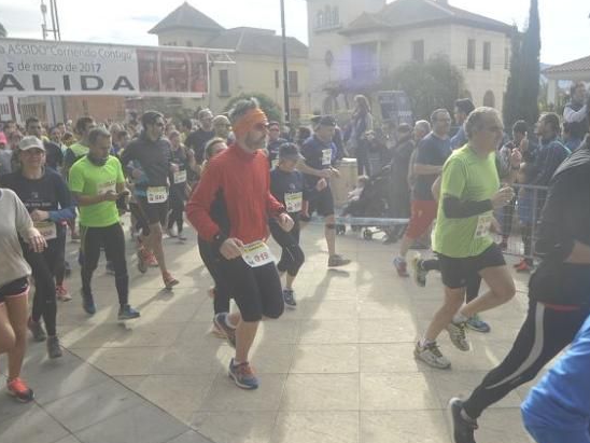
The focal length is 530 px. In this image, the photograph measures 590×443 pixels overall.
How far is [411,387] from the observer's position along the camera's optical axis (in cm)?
414

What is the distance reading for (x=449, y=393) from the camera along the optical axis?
3.97 m

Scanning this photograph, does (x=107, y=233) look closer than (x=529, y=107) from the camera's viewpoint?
Yes

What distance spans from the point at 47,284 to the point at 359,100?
918cm

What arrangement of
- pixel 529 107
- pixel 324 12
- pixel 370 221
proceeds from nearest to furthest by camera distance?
pixel 370 221 → pixel 529 107 → pixel 324 12

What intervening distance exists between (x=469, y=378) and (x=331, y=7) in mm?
52853

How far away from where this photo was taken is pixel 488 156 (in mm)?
4249

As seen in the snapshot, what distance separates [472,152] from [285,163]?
293 cm

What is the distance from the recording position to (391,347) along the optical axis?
194 inches

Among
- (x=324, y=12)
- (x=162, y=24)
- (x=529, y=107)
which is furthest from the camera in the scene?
(x=162, y=24)

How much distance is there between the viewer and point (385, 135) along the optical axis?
1283 cm

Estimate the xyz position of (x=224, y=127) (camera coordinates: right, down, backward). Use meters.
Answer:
(-1.24, -1.68, -9.85)

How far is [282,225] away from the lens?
478 cm

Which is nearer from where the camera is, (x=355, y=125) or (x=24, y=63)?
(x=24, y=63)

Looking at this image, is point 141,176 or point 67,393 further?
point 141,176

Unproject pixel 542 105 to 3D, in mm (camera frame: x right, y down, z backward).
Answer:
(19395, -9099, -41001)

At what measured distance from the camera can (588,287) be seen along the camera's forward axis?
2657 millimetres

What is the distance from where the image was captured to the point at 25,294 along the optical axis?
426 centimetres

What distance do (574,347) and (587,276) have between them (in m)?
1.57

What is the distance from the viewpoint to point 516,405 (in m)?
3.75

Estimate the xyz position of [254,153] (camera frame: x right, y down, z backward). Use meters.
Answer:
(-0.31, -0.53, -4.32)

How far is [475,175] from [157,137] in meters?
4.76

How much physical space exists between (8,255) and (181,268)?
410cm
